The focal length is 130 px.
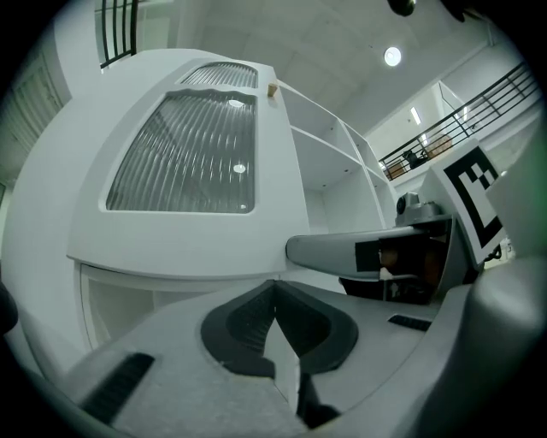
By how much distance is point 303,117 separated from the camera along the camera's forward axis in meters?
0.518

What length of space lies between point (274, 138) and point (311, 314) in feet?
0.657

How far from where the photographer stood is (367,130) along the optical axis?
10.157 ft

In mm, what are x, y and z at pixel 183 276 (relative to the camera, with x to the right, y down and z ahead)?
(-87, 57, 103)

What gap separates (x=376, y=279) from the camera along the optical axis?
6.6cm

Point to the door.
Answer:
(188, 154)

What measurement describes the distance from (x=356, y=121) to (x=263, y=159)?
202.31 inches

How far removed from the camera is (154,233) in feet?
0.333

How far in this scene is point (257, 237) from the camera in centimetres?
12.9

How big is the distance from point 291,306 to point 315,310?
0.085 feet

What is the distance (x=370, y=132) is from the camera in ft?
10.006

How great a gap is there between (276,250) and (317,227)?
447 mm

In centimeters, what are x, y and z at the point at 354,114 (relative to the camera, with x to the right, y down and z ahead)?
(265.0, -342.4, 317.9)

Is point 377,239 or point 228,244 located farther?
point 228,244

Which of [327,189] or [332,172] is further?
[327,189]

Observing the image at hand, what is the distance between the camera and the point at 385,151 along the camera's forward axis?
343.1 centimetres

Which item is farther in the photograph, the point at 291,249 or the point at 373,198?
the point at 373,198

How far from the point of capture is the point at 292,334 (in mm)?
79
